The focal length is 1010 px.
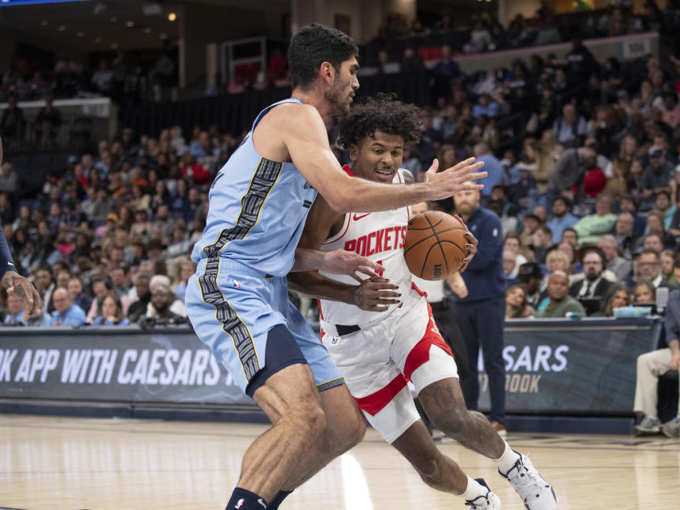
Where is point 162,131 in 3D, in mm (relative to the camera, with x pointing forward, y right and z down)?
(22487, -3942, -2731)

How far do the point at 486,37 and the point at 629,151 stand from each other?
8.02 meters

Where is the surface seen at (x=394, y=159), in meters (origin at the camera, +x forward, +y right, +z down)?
(4.68, 0.25, -0.44)

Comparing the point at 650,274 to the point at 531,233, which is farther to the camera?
the point at 531,233

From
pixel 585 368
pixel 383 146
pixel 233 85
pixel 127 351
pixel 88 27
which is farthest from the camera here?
pixel 88 27

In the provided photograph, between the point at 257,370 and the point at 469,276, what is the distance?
5104 millimetres

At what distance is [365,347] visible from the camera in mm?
4679

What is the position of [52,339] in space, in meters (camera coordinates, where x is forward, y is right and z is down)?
(11.67, -3.31, 0.98)

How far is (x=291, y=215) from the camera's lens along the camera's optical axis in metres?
3.81

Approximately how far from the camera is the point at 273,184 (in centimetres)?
372

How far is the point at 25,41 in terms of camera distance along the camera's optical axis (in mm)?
30814

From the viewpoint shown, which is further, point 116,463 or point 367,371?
point 116,463

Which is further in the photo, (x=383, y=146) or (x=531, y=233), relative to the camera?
(x=531, y=233)

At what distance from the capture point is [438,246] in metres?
4.78

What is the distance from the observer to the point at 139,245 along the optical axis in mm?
15033

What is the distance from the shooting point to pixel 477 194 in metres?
8.63

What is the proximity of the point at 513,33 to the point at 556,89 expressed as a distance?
14.1 feet

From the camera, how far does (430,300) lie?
7881 millimetres

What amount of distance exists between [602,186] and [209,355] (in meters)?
6.06

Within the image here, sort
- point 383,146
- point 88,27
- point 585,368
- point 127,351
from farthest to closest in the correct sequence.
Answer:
point 88,27
point 127,351
point 585,368
point 383,146

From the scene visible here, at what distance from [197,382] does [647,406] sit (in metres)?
4.63

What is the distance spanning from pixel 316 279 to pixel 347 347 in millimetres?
454

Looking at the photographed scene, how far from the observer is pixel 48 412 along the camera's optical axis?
38.1 feet
